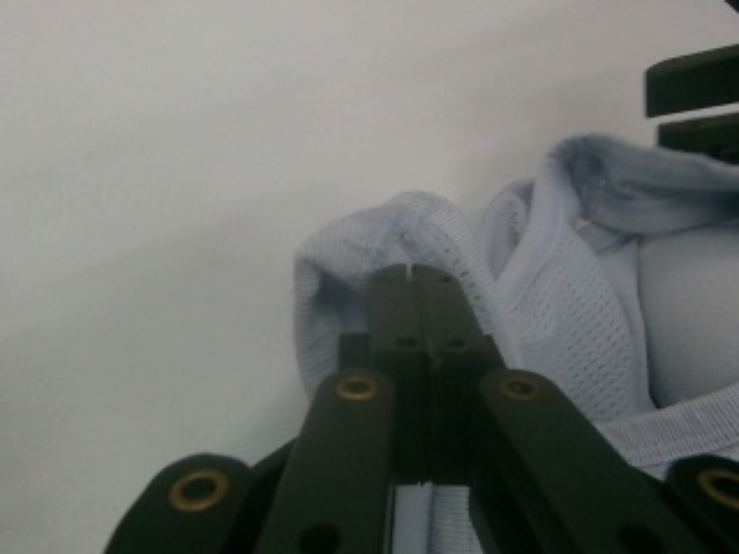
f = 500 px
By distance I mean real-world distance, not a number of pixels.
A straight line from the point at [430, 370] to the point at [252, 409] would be 0.106m long.
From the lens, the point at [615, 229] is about 0.204m away.
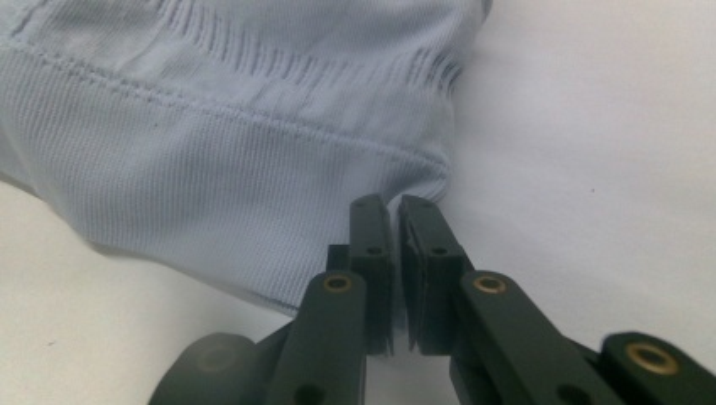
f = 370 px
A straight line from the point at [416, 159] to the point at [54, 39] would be 0.142m long.
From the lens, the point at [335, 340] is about 0.056m away.
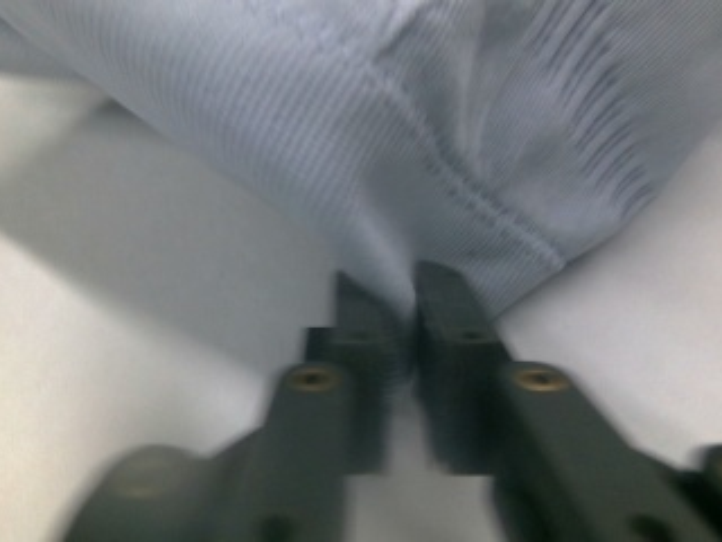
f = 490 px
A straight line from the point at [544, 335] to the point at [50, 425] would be 0.119m long.
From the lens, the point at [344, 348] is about 0.076m away.
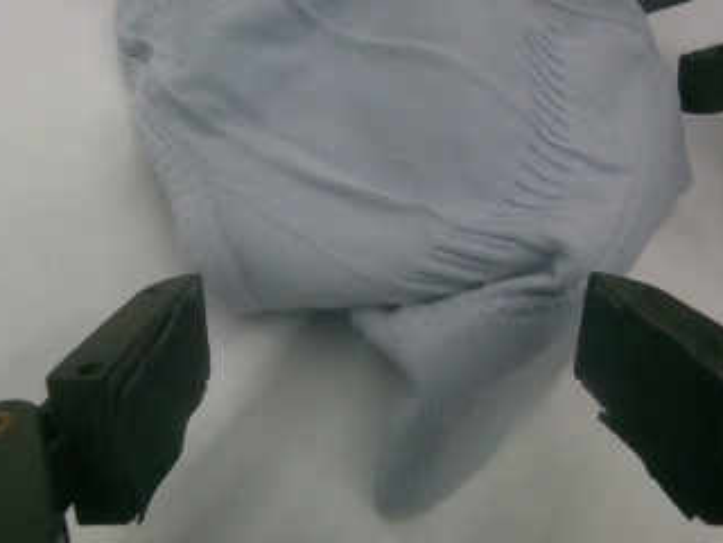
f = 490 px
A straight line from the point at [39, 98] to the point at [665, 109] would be 0.213m long.
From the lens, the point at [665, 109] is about 0.155m away.
